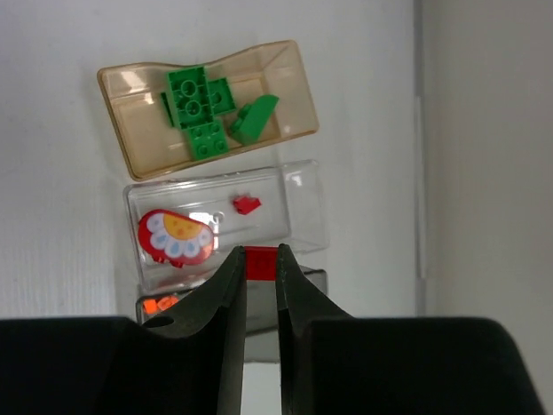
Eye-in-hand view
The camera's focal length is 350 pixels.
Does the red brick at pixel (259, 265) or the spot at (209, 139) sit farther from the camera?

The spot at (209, 139)

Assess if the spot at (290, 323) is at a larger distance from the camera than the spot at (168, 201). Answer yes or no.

No

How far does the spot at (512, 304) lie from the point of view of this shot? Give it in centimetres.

36.2 cm

